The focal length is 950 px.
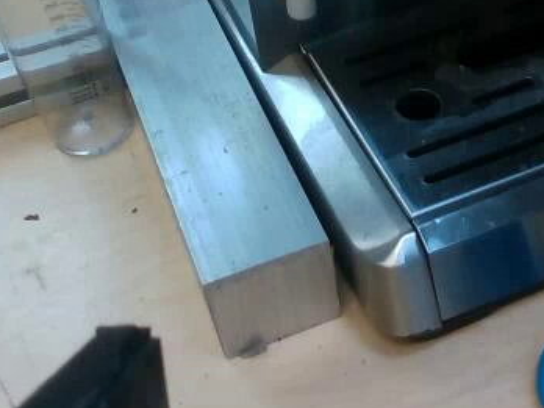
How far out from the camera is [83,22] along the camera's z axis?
1.415ft

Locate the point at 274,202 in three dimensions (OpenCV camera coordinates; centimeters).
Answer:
(0.1, -0.1, 37.4)

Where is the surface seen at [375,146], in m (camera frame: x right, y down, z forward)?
(0.042, -0.023, 0.378)

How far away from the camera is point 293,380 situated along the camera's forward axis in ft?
1.25

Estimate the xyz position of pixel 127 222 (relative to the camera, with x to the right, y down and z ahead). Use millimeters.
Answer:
(-67, 9, 450)

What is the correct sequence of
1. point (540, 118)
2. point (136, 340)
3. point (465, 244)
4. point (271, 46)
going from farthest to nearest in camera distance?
point (271, 46), point (540, 118), point (465, 244), point (136, 340)

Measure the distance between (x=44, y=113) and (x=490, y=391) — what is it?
24.8 centimetres

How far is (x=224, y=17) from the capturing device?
0.46 meters

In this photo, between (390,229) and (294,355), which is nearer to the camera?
(390,229)

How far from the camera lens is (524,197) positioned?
0.35 metres

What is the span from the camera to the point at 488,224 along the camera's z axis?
350 millimetres

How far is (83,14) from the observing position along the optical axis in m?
0.43

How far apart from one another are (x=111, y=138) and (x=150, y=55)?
54mm

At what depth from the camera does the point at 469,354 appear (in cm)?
37.6

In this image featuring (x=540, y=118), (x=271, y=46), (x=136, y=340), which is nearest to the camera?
(x=136, y=340)

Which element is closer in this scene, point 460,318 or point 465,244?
point 465,244

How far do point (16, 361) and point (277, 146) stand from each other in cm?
14.1

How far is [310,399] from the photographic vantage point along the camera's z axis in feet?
1.23

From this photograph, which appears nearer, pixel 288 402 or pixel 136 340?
pixel 136 340

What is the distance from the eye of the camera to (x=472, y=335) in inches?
15.01

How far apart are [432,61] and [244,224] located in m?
0.11

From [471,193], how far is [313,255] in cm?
6.5

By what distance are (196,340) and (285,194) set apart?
0.07 m
